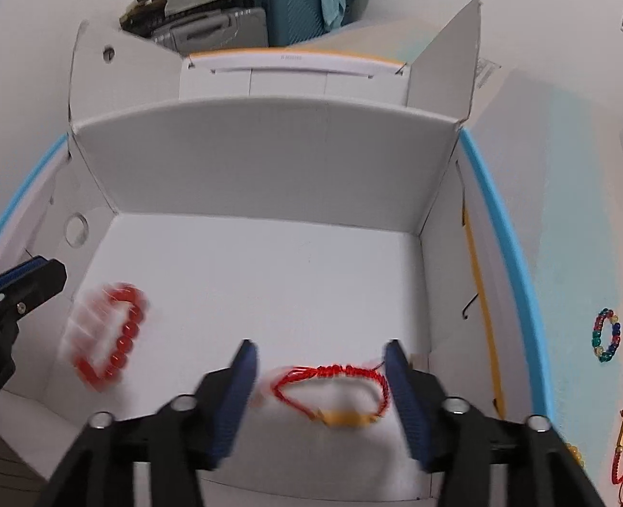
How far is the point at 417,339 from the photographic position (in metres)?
0.199

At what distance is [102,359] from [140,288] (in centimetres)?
7.2

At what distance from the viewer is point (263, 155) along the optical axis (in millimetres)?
214

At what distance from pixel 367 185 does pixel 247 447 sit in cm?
20.7

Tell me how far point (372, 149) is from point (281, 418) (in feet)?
0.632

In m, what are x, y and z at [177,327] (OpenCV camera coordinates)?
(-0.105, 0.056, 0.207)

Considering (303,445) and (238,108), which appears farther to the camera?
(238,108)

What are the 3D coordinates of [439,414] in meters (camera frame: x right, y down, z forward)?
(0.036, 0.045, 0.069)

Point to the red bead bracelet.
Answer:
(115, 332)

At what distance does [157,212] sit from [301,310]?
185 mm

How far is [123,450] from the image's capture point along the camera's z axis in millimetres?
55

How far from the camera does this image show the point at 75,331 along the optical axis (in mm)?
201

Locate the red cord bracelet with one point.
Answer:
(331, 384)

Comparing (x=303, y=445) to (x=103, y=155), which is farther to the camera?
(x=103, y=155)

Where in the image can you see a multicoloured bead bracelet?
(606,335)

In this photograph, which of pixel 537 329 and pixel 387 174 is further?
pixel 387 174

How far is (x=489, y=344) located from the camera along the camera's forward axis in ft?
0.371

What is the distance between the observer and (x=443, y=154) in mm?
189

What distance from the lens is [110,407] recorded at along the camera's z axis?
165mm

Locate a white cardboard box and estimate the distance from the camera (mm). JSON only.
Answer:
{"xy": [268, 164], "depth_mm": 220}

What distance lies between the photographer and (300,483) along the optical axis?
0.143m
